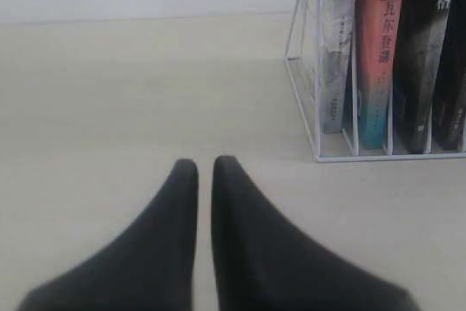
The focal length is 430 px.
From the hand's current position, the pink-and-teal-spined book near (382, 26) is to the right.
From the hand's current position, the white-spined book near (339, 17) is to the right.
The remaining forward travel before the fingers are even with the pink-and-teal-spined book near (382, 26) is 23 centimetres.
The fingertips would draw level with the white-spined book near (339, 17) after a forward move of 25 centimetres.
